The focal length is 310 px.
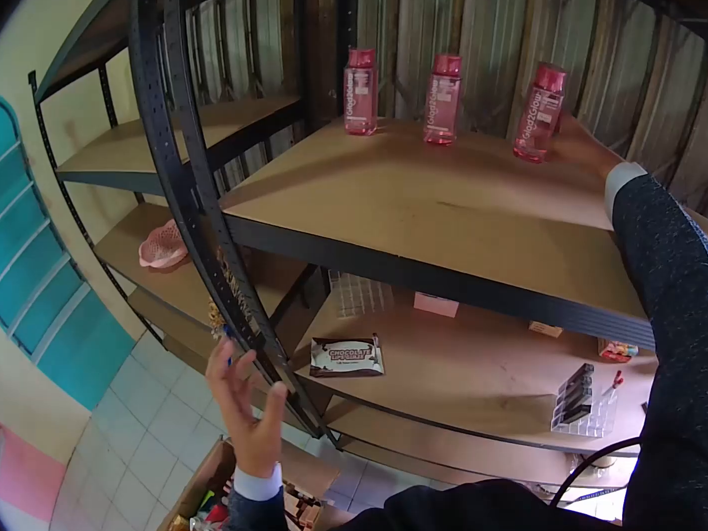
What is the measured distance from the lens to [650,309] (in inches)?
7.42

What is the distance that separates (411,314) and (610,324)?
20.43 inches

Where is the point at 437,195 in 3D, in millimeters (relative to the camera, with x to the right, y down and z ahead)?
(102, -88, 367)

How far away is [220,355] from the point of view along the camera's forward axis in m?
0.286

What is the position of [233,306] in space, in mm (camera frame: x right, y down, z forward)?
(-255, 83, 604)

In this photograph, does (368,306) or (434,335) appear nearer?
(434,335)

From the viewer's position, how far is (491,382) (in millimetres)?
579

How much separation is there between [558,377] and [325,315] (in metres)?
0.588

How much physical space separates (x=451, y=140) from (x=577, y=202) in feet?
0.769

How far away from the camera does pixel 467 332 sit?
67.5 cm

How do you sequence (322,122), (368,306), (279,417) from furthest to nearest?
1. (368,306)
2. (322,122)
3. (279,417)

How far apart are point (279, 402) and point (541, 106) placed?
1.683 ft

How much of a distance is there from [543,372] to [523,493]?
2.763ft

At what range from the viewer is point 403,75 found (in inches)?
27.10

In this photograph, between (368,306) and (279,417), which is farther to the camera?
(368,306)

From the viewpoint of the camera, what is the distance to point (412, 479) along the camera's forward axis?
3.649 feet

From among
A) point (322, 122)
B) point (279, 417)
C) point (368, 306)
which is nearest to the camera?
point (279, 417)

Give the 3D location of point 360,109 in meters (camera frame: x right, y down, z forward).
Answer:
(0.004, -0.279, 0.504)

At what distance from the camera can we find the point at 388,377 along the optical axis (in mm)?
615

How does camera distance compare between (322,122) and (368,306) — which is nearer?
(322,122)

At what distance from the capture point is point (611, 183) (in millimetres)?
246

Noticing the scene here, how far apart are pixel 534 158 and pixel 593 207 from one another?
0.120m

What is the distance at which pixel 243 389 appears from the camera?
329 millimetres
